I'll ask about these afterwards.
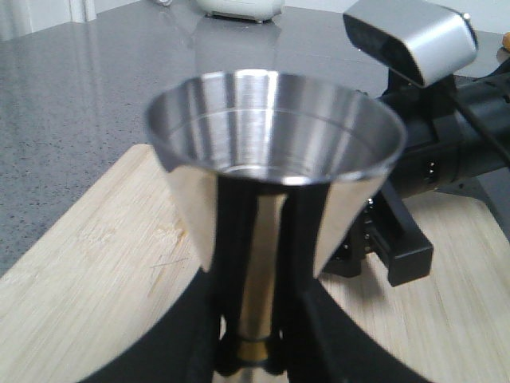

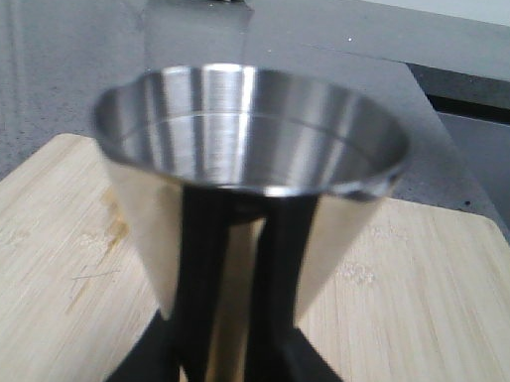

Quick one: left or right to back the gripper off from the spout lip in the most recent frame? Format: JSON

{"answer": "right"}

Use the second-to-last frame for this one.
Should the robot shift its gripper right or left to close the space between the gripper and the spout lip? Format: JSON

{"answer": "right"}

